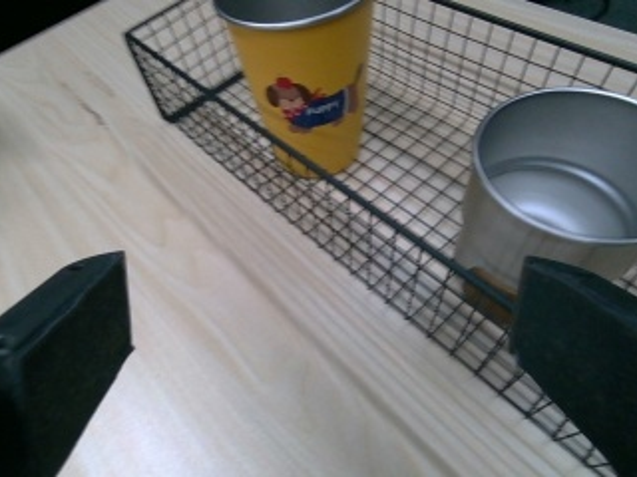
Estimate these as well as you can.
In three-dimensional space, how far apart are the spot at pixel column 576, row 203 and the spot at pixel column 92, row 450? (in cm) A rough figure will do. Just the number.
25
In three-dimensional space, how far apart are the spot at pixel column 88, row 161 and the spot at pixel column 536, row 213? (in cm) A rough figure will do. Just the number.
30
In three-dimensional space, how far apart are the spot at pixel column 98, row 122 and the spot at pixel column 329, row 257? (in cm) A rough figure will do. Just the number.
24
